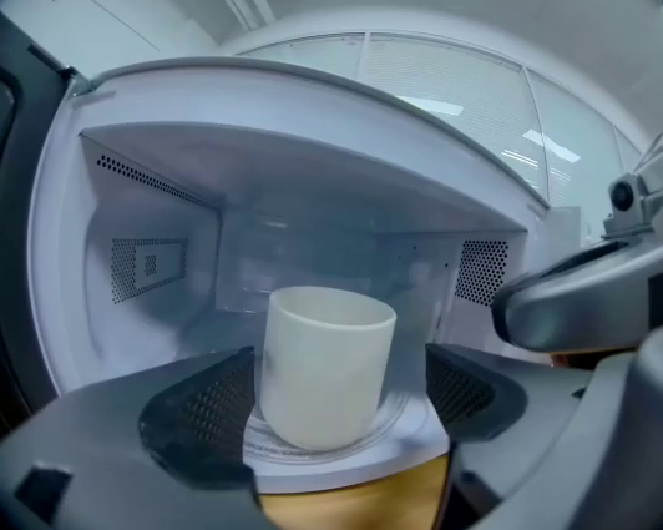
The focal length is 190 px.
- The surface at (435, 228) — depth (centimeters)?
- 18.5 cm
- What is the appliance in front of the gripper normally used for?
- Heating food and drinks
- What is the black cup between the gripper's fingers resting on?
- The cup between the fingers is off-white, not black, and it is resting on the microwave's turntable.
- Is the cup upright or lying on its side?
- Upright
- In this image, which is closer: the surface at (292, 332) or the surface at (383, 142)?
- the surface at (383, 142)
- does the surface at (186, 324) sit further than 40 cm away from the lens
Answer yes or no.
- no
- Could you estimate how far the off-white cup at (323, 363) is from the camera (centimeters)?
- 8.9 cm
